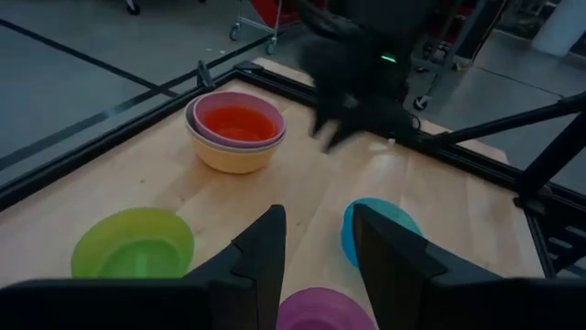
In image terms, the vertical direction the pink bowl seen at (203, 104) must move to reach the orange bowl seen at (234, 159) is down.
Direction to move the gripper sideways, toward the pink bowl seen at (203, 104): left.
